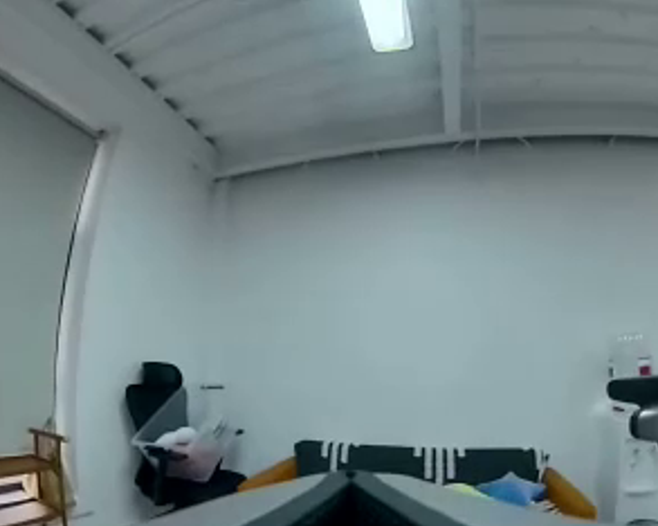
**how far past point [189, 486] is point [207, 91], depth-wise
Give it in feet. Use a full sentence.**
The extra depth of point [207, 91] over point [189, 486] is 2.0 ft.

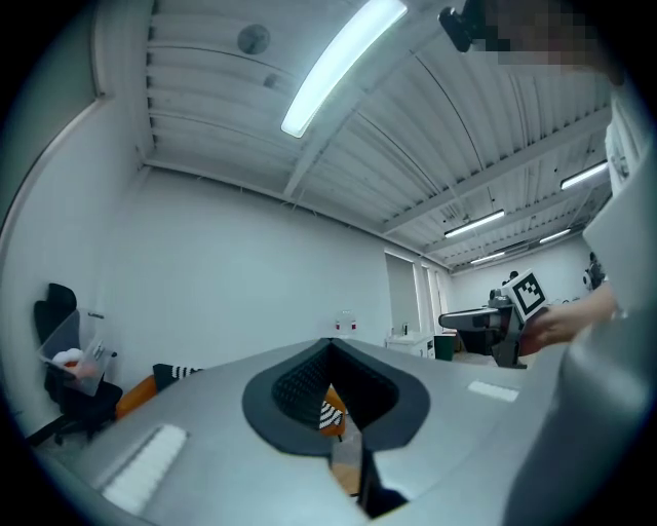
**how far past point [334, 182] is point [409, 290], depth-wise
Give it in feet. Use a full sentence.**
The extra depth of point [409, 290] over point [334, 182] is 4.6 ft.

